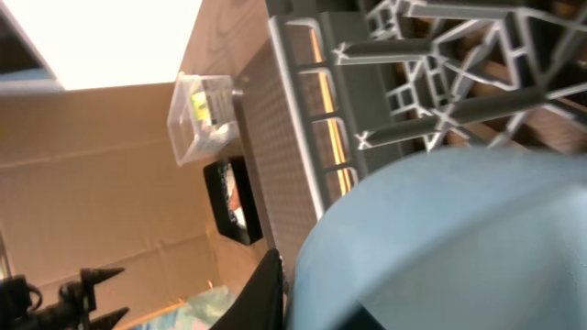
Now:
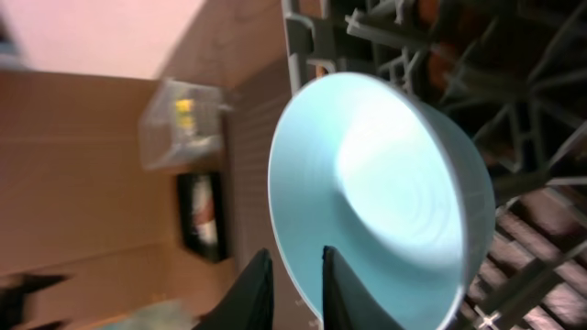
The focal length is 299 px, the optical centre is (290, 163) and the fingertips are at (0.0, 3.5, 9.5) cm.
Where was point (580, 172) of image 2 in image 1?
[582, 79]
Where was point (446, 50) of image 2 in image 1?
out of view
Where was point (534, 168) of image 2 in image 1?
[531, 84]
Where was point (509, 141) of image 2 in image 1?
[502, 61]
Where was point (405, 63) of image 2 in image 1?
[390, 6]
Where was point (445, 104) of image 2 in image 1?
[433, 38]
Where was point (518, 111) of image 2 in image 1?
[507, 27]
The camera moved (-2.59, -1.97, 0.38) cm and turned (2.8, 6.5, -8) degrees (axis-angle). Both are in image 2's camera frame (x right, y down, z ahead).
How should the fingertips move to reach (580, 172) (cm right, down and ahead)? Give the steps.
Same point in image 1: (582, 79)
Lens distortion: small
With the camera's turn undone = (582, 79) rotated by (-2.8, -6.5, 8) degrees = (527, 136)
Shift in x = 527 − 580 = -53 px
Pixels from centre = 527 − 290 = 237 px
Depth = (focal length × move right − pixels from centre × move ahead) ÷ shift = (299 × (-2.59) − 237 × 0.38) ÷ (-53) = (-774.41 − 90.06) ÷ (-53) = -864.47 ÷ (-53) = 16.3 cm
Right of the camera ≈ 16.0 cm
Down from the camera ≈ 0.5 cm
Offset = (right, down, depth) − fingertips = (16.0, 0.5, 16.3) − (0.0, 3.5, 9.5) = (16.0, -3.0, 6.8) cm
Between the fingers? no
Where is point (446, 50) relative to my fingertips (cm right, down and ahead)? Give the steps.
Same point in image 1: out of view, so can't triangulate
Depth by eye ≈ 20.6 cm
Right of the camera = (x − centre x) × depth ÷ focal length = (446 − 290) × 20.6 ÷ 299 = 10.7 cm
Down from the camera = (y − centre y) × depth ÷ focal length = (50 − 163) × 20.6 ÷ 299 = -7.8 cm
Offset = (right, down, depth) − fingertips = (10.7, -7.8, 20.6) − (0.0, 3.5, 9.5) = (10.7, -11.3, 11.1) cm
Between the fingers? no
